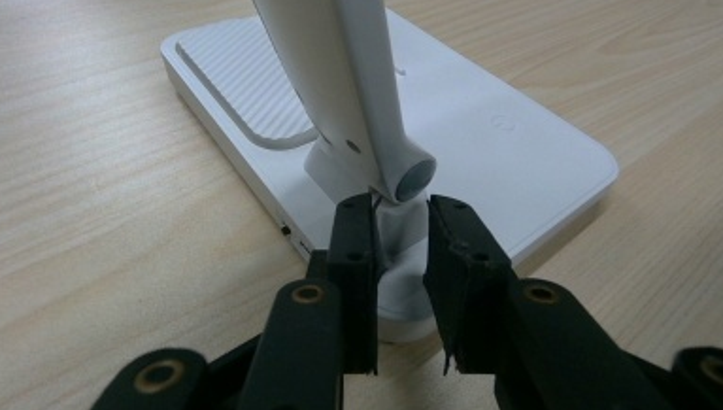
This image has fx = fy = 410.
1. Is pixel [710, 99] set back farther from the camera than pixel [401, 380]?
Yep.
2. How far is pixel [669, 152] from me, looking through this camera? No need to be exact. Reply in plain English.
Its depth is about 18 centimeters.
3. Report the depth difference of pixel [535, 159] with respect to pixel [312, 89]. No need to be exact. Reply in plain English.
I'd say 7 centimeters.
4. How far away from the viewer does pixel [244, 240] sit? No need to be exact. Reply in plain English.
14 centimeters.
